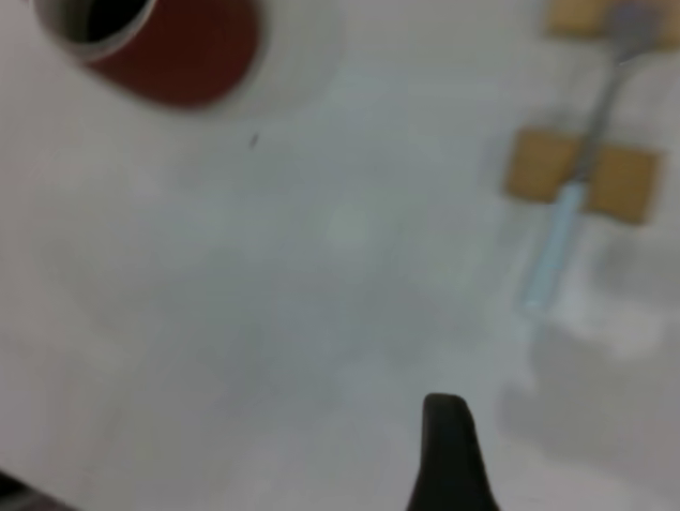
The spoon seen at column 570, row 213 or the spot at pixel column 233, row 130: which one is nearer the camera? -> The closer one is the spoon seen at column 570, row 213.
I'd like to know the distance between the spoon seen at column 570, row 213 and the spot at pixel column 503, row 470. -> Estimated: 13.2 cm.
Hey, which is nearer the camera, the spot at pixel column 117, row 147 or the spot at pixel column 668, row 224? -> the spot at pixel column 668, row 224
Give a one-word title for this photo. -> Tabletop
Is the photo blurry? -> Yes, it is blurry.
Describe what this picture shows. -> A blurry view of a pale surface with a reddish-brown cup holding something dark, a metal utensil with a light blue handle resting on two tan blocks, and a dark gripper finger at the bottom edge.
